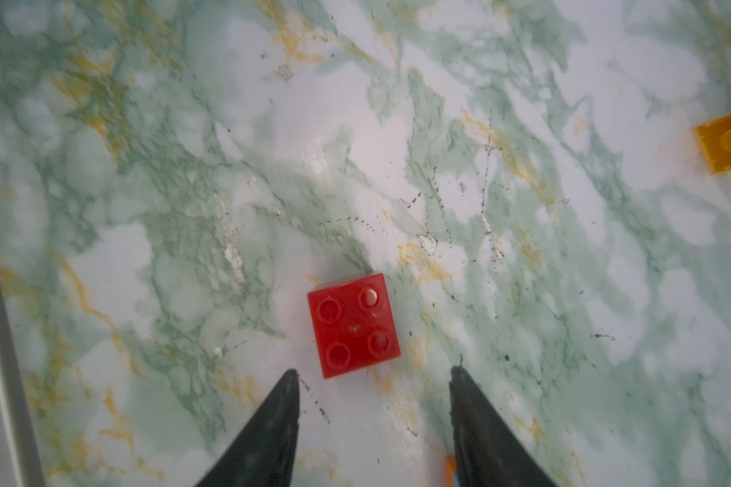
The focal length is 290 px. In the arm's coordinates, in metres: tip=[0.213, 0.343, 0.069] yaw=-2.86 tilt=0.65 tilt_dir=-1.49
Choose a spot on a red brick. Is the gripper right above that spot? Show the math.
Red brick: pixel (353, 323)
Going straight down, the gripper lands at: (370, 366)
Offset right in the image ≈ -0.007 m
Offset up in the image ≈ 0.016 m
Image right, in the arm's axes = (cos(yaw), sin(yaw)) = (cos(-2.86), sin(-2.86)) = (-0.961, -0.278)
Image up, in the arm's axes = (-sin(yaw), cos(yaw)) = (0.278, -0.961)
Move = offset right × image right + offset up × image up = -0.007 × (-0.961, -0.278) + 0.016 × (0.278, -0.961) = (0.011, -0.013) m
Target = tip + move = (0.213, 0.343) + (0.011, -0.013) = (0.224, 0.330) m
Length of the move = √(0.011² + (-0.013)²) = 0.017 m
Lined up (within 0.02 m)? 0.017 < 0.02, so yes
